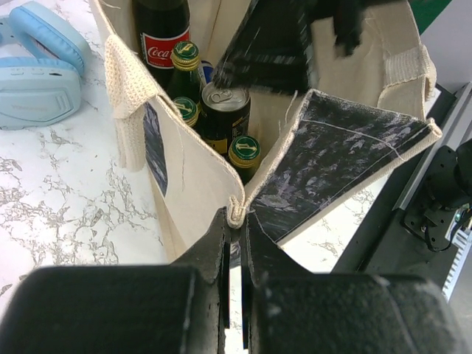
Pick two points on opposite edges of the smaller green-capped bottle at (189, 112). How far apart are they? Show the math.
Actual size ≈ 2.9 cm
Endpoints: (181, 96), (196, 124)
Size in the image = √((196 − 181)² + (124 − 96)²) = 32 px
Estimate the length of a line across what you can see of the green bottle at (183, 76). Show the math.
Actual size ≈ 2.9 cm
Endpoints: (171, 76), (199, 77)
Size in the image = √((199 − 171)² + (77 − 76)²) = 28 px
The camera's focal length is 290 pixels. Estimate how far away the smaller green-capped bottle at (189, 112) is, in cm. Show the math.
Depth = focal length × actual size / size in the image = 290 × 2.9 / 32 = 26.3 cm
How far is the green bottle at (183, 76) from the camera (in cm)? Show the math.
Depth = focal length × actual size / size in the image = 290 × 2.9 / 28 = 30.0 cm
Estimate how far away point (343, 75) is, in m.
0.230
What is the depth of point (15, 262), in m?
0.353
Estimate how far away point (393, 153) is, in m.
0.165
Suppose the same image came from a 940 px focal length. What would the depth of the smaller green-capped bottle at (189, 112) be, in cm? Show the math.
Depth = focal length × actual size / size in the image = 940 × 2.9 / 32 = 85.2 cm
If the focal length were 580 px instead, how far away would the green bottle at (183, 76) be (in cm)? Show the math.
Depth = focal length × actual size / size in the image = 580 × 2.9 / 28 = 60.1 cm
